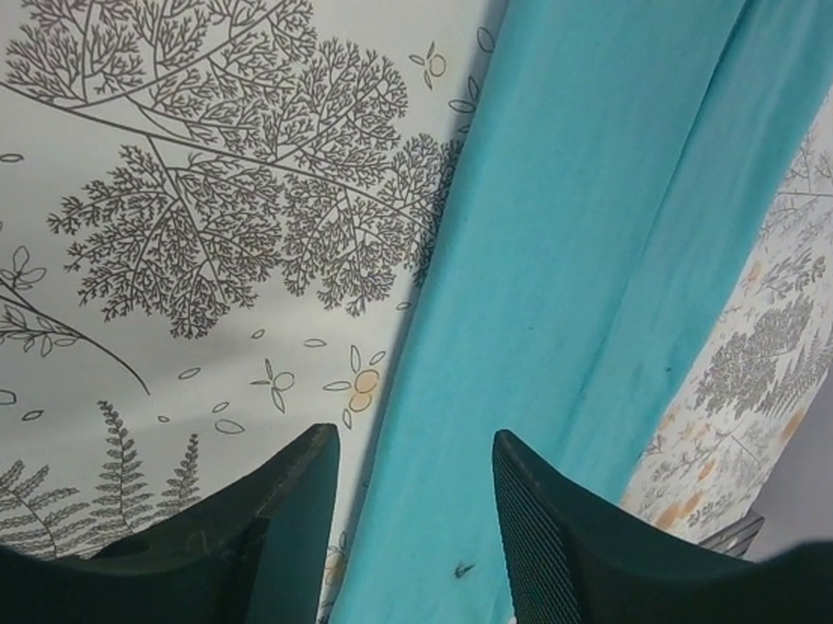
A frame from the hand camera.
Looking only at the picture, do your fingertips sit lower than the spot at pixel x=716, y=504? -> No.
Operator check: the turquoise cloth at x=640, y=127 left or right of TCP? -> Right.
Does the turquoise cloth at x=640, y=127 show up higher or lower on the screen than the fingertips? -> Higher.
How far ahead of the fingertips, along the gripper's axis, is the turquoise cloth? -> 5.0 inches.
